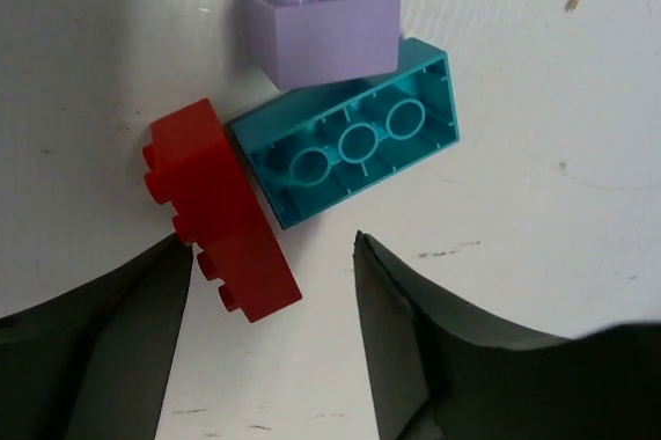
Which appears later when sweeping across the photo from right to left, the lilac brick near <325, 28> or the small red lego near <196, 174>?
the small red lego

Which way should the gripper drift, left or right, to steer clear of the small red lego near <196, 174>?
right

